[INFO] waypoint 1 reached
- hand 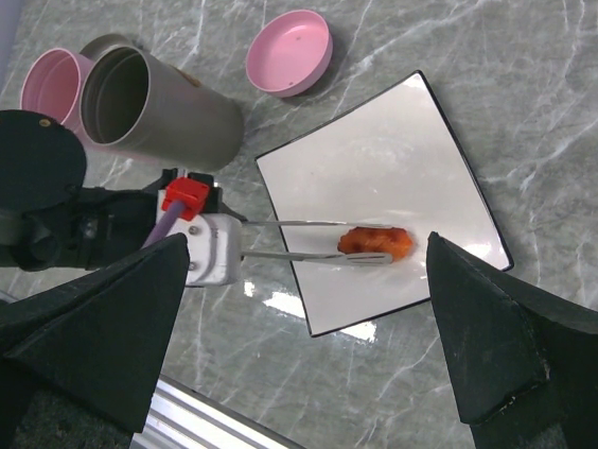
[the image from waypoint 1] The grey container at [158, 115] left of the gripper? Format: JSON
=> {"estimate": true}
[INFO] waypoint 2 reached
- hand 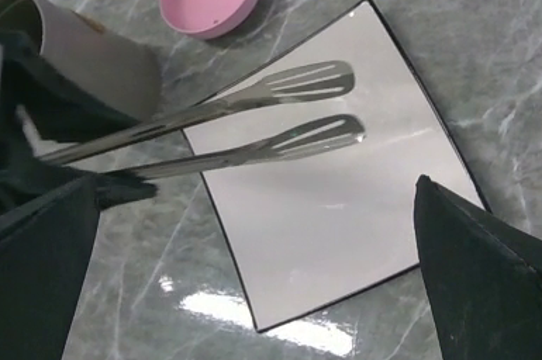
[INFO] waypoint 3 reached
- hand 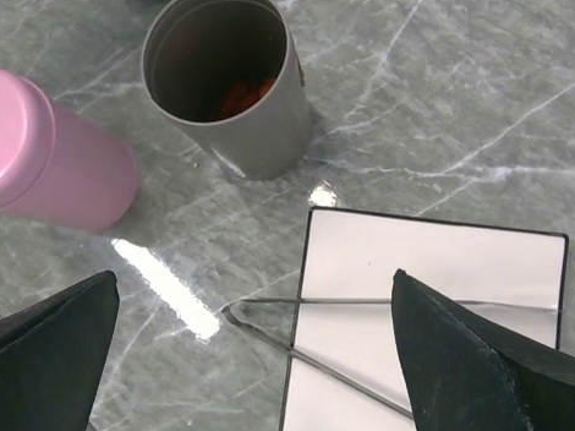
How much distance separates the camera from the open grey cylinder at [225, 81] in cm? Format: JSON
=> {"estimate_cm": 43.7}
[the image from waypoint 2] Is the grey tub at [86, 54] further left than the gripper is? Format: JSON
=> {"estimate": true}
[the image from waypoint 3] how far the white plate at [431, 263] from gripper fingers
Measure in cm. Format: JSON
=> {"estimate_cm": 30.0}
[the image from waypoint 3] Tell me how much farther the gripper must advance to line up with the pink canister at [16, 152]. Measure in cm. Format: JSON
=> {"estimate_cm": 16.8}
